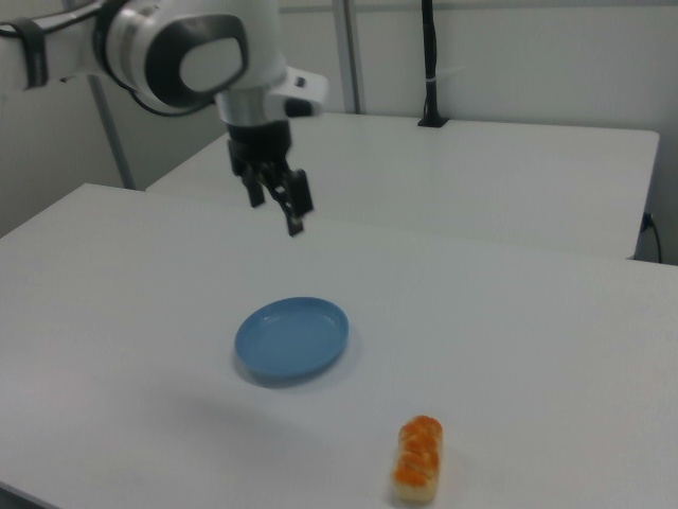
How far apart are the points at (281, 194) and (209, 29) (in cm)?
24.1
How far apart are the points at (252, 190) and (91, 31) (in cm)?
29.9
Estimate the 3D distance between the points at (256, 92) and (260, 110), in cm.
2.2
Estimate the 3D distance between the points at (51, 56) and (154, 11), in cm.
11.5
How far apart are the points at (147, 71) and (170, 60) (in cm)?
2.5
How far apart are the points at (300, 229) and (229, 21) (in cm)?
28.8
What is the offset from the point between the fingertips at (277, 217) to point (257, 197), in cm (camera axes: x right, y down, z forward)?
-2.8, -2.9, 1.9
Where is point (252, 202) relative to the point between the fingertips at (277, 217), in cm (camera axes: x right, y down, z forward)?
-3.6, -2.3, 1.6
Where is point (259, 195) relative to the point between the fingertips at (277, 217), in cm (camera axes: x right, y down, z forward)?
-2.7, -3.2, 1.8
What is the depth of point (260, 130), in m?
0.75
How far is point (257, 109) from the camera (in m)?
0.72
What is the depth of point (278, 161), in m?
0.78
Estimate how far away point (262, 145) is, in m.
0.76
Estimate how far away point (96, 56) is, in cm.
67.1
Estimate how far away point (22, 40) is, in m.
0.61
